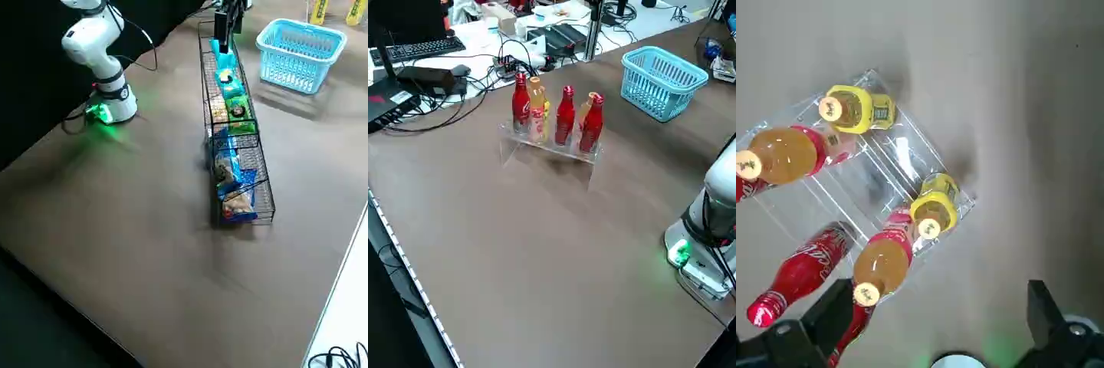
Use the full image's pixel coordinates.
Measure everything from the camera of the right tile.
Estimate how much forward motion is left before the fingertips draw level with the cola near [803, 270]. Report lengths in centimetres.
Around 16.8 cm

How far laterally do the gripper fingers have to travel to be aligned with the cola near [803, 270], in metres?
0.169 m left

